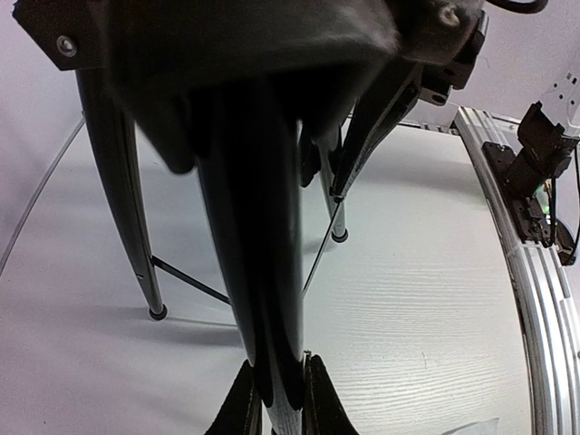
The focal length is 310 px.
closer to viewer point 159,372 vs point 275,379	point 275,379
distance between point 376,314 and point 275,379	0.265 m
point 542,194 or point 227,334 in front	point 227,334
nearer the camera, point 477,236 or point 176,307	point 176,307
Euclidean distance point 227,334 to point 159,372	0.082 m
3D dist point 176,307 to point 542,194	0.579 m
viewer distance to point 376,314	0.309 m
